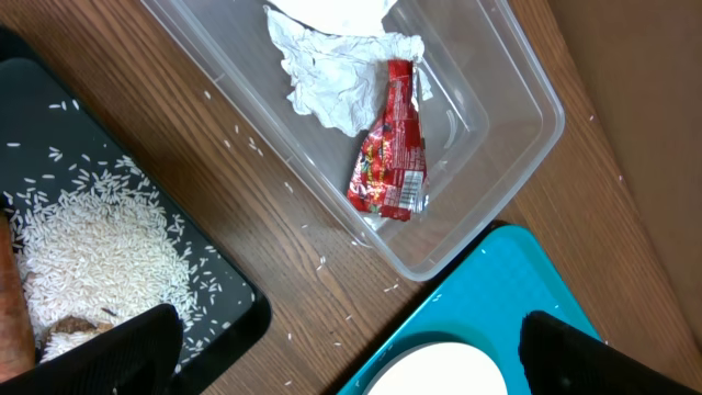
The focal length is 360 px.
distance gripper fingertips→the red wrapper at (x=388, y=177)? Tell me briefly. Roughly 228 mm.
Say whether the black tray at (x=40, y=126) is less than 200 mm from the pincer tips. No
